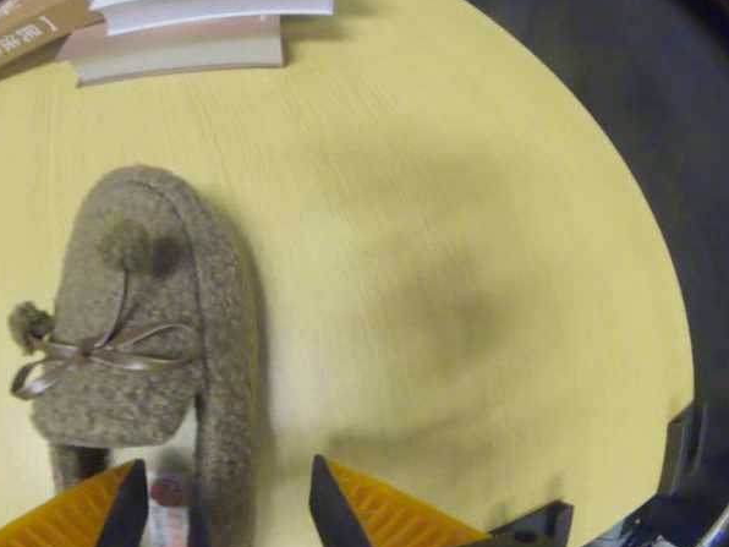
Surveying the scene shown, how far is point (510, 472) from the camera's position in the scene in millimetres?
204

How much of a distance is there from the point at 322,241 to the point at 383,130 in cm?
10.8

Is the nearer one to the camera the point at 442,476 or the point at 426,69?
the point at 442,476

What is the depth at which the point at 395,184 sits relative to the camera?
247mm

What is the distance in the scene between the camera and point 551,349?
0.768ft

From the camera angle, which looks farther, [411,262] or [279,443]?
[411,262]

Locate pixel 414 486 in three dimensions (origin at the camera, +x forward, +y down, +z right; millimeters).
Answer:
(190, 127, 36)

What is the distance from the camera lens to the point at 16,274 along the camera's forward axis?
0.177 metres

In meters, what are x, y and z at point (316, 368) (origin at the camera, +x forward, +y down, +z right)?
(0.199, 0.056, -0.023)

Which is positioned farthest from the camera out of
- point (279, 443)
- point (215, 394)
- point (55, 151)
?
point (55, 151)

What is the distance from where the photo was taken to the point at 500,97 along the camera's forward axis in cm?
30.8

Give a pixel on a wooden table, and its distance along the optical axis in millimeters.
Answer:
[417, 263], 232 millimeters

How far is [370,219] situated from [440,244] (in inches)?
1.78

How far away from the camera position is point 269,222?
221 mm

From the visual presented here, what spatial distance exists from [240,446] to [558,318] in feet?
0.695

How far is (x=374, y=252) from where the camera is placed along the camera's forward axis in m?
0.228

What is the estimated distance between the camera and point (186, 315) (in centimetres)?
13.3

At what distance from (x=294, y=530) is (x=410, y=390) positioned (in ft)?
0.345
